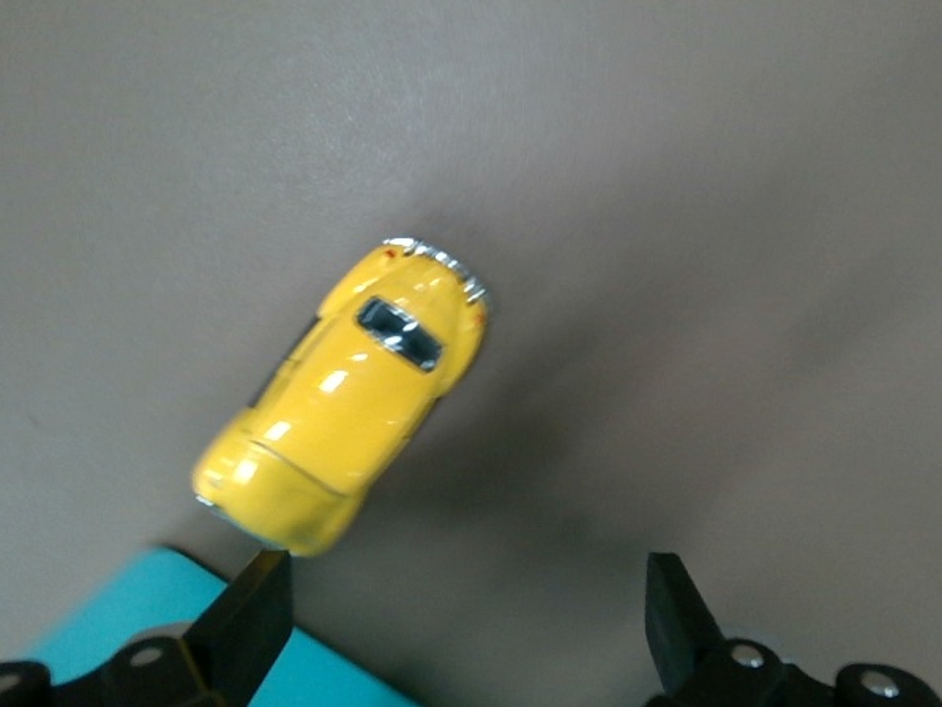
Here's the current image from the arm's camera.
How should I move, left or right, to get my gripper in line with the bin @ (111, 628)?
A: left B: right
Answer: A
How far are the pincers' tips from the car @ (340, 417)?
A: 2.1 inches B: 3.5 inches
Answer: A
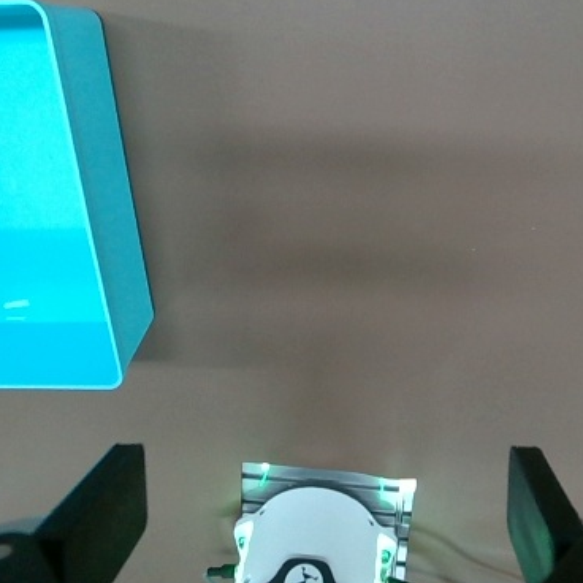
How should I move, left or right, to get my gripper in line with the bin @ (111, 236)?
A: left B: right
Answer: A
